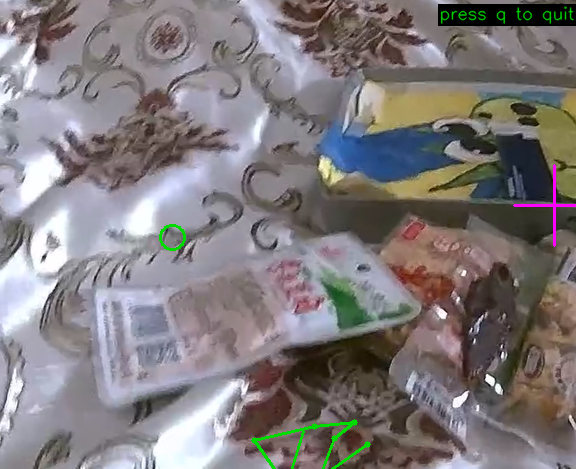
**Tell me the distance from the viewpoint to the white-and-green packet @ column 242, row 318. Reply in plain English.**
The camera sees the white-and-green packet @ column 242, row 318 at a depth of 0.289 metres.

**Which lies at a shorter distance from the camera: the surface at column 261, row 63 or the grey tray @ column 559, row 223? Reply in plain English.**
In this photo, of the surface at column 261, row 63 and the grey tray @ column 559, row 223, the one closer to the camera is the grey tray @ column 559, row 223.

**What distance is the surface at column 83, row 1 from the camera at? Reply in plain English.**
The picture puts the surface at column 83, row 1 at a depth of 0.659 metres.

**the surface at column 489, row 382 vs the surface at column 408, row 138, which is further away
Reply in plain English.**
Out of the surface at column 489, row 382 and the surface at column 408, row 138, the one further from the camera is the surface at column 408, row 138.

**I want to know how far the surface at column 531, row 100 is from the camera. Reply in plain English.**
The depth at the surface at column 531, row 100 is 0.541 metres.

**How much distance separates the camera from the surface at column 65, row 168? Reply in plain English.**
The camera sees the surface at column 65, row 168 at a depth of 0.453 metres.

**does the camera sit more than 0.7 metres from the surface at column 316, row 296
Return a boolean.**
false

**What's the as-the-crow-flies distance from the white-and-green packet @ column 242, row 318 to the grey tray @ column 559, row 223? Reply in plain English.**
A string stretched from the white-and-green packet @ column 242, row 318 to the grey tray @ column 559, row 223 would measure 0.207 metres.

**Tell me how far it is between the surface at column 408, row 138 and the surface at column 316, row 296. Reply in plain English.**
The direct distance between the surface at column 408, row 138 and the surface at column 316, row 296 works out to 0.264 metres.

